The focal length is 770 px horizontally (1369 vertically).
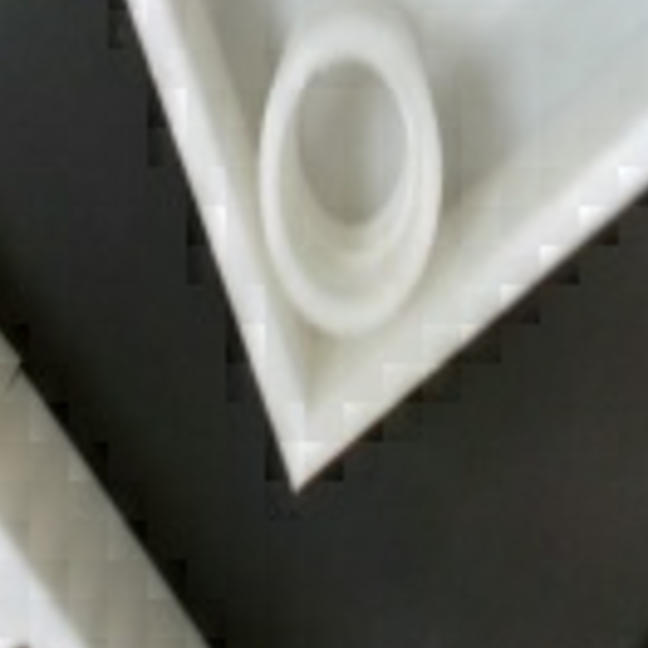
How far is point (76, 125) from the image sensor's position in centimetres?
17.0

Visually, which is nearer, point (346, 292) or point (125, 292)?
point (346, 292)

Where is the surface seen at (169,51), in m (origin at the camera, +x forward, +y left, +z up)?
(0.138, 0.028, 0.027)

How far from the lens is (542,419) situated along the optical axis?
7.12 inches

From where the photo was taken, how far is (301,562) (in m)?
0.189

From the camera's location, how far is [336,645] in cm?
19.3

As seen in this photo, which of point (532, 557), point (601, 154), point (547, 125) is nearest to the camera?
point (601, 154)

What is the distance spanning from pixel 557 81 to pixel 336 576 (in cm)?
8.2

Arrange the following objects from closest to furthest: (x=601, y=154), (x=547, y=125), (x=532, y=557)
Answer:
(x=601, y=154), (x=547, y=125), (x=532, y=557)

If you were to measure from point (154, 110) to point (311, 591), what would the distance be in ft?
0.246

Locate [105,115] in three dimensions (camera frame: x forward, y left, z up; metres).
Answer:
(0.170, 0.048, 0.026)

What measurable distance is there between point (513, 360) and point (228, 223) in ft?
0.237

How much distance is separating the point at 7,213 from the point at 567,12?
0.409ft

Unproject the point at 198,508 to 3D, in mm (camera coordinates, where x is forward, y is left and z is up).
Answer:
(187, 30, -25)

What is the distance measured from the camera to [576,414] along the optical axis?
180mm

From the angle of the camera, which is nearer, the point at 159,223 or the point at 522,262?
the point at 522,262

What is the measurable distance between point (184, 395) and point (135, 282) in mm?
19

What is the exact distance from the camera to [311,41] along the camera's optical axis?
0.476 feet

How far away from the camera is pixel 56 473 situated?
0.171 m

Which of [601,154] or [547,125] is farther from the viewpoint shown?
[547,125]

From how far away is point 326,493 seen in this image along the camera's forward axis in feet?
0.608

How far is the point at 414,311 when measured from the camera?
6.01 inches

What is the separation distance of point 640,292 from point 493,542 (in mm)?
47
